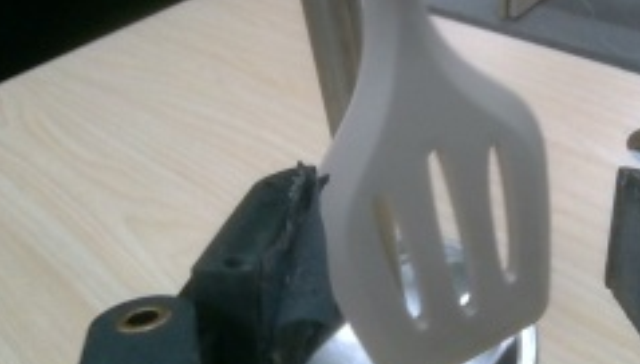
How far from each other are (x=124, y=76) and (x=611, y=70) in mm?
451

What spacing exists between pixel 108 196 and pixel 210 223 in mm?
91

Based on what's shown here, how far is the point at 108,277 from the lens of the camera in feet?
1.28

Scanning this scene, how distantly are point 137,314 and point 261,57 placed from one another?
0.53m

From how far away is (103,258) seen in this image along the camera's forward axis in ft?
1.32

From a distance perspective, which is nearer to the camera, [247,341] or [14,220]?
[247,341]

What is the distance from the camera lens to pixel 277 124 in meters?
0.49

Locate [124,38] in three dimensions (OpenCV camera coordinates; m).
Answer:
(-0.202, -0.152, 0.649)

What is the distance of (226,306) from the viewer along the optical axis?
2.86 inches

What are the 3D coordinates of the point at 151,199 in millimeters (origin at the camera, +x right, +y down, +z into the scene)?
(-118, 12, 441)

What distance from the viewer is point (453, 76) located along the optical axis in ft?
0.52

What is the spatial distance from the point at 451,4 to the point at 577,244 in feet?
6.80

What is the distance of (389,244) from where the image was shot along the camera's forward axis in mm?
174

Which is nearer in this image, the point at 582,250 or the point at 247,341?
the point at 247,341

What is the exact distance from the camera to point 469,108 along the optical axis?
16.2 centimetres

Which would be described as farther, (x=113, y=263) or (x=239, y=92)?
(x=239, y=92)

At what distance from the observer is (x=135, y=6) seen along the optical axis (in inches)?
32.74

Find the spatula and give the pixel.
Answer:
[440, 236]
